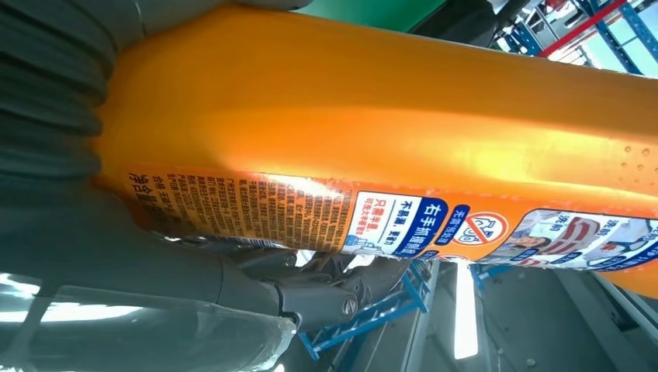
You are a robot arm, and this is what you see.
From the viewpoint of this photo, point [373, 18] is 55 cm away.
